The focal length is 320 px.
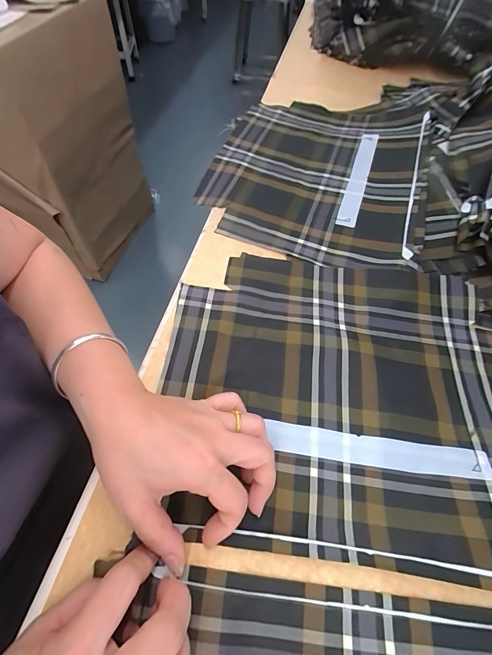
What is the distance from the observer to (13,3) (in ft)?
2.401

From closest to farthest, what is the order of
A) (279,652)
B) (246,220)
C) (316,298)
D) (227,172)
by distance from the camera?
(279,652), (316,298), (246,220), (227,172)

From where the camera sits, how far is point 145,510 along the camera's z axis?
205 mm

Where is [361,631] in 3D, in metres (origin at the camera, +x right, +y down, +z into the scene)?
(0.075, 0.199, 0.212)

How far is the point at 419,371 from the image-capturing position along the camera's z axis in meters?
0.311

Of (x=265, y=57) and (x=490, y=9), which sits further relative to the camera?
(x=265, y=57)

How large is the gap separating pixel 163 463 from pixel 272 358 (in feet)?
0.469

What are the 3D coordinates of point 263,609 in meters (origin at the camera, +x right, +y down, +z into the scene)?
(0.012, 0.186, 0.214)

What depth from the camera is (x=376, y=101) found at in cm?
55.4

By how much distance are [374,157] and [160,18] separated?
2.386m

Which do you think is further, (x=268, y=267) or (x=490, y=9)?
(x=490, y=9)

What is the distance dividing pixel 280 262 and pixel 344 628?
0.316 metres

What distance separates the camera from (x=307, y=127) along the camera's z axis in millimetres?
523

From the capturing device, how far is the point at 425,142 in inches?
17.81

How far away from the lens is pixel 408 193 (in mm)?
412

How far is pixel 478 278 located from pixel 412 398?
16.4 cm

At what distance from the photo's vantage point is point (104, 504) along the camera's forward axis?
0.767 feet

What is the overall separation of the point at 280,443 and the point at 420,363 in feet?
0.528

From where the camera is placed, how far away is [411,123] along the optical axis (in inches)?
18.72

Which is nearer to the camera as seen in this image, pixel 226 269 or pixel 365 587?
pixel 365 587

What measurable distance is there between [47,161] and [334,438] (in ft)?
3.178

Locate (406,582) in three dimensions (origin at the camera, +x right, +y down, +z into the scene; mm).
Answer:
(112, 178, 227)

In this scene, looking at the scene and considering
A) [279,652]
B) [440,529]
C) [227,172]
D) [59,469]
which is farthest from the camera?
[227,172]
